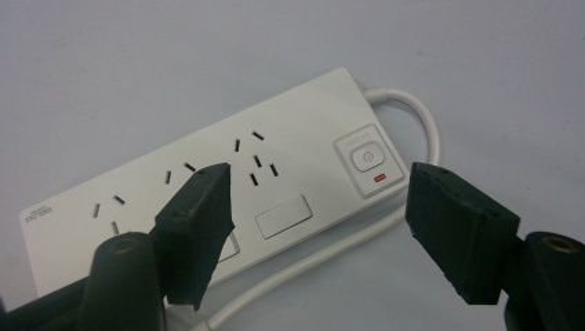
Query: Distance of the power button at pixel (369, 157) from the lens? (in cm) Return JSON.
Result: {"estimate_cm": 17.1}
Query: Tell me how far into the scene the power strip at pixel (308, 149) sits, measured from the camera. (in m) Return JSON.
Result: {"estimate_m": 0.176}
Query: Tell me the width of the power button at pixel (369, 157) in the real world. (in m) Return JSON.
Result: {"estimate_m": 0.018}
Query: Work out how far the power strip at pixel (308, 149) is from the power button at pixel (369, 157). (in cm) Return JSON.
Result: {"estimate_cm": 3.5}
